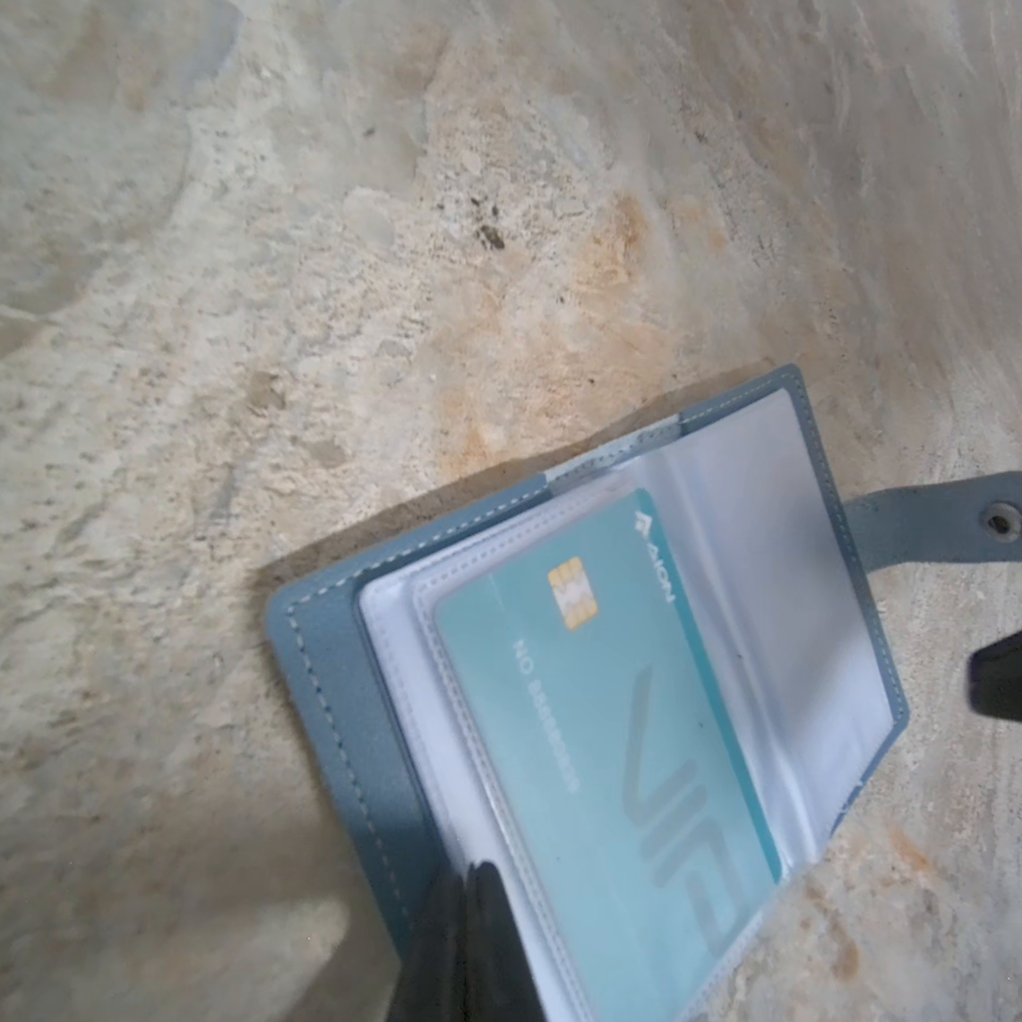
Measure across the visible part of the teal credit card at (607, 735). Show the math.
Actual size ≈ 8.8 cm
Edge pixels: (538, 545), (700, 986)
Size in the image = √((700 - 538)² + (986 - 545)²) = 470 px
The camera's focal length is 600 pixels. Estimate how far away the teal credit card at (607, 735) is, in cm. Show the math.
Distance from the camera = focal length × actual size / size in the image = 600 × 8.8 / 470 = 11.2 cm
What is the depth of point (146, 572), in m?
0.086
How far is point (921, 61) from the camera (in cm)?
26.2
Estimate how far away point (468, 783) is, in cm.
9.9
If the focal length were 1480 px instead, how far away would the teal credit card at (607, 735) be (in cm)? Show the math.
Distance from the camera = focal length × actual size / size in the image = 1480 × 8.8 / 470 = 27.7 cm
